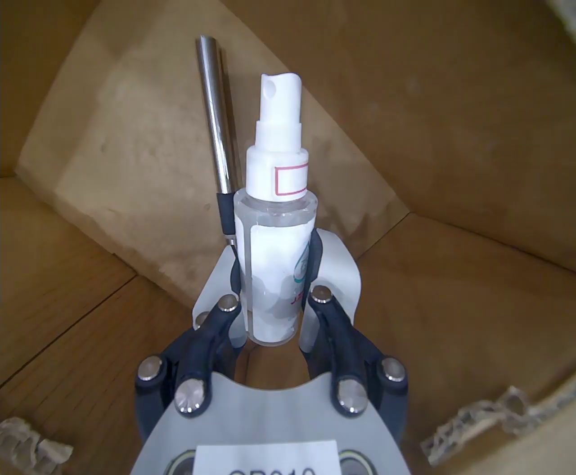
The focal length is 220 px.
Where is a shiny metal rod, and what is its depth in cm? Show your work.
Pixel: (207, 47)
Edge pixels: (205, 35), (229, 193)
Size in pixels = √((229 - 205)² + (193 - 35)²) = 160 px
Actual size ≈ 10.5 cm
Depth = focal length · actual size / size in pixels = 220 · 10.5 / 160 = 14.4 cm
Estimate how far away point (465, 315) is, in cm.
10.1
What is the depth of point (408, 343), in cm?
11.6
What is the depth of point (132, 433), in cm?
13.3
